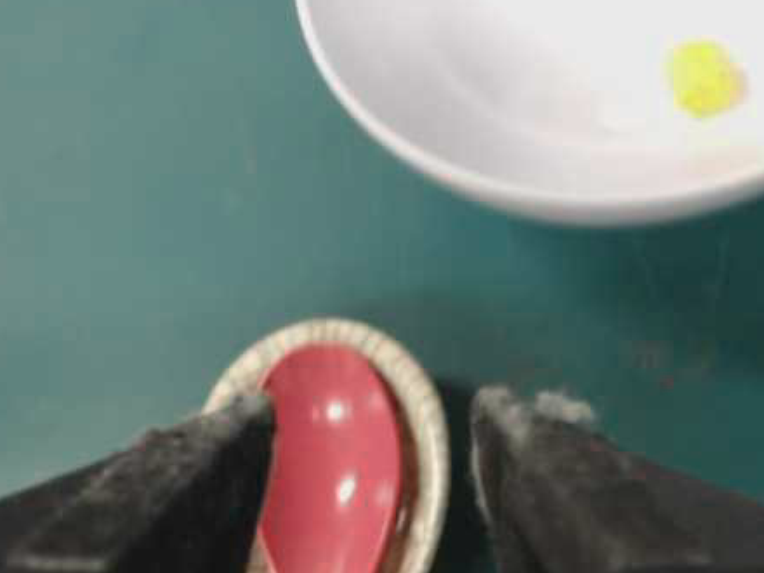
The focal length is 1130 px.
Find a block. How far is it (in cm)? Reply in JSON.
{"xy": [704, 75], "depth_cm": 28.5}
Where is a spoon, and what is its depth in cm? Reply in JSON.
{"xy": [335, 474], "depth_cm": 26.3}
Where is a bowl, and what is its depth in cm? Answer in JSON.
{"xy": [414, 110], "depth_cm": 27.2}
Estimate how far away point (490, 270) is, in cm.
29.9
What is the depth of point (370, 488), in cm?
25.8
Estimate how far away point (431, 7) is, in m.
0.300
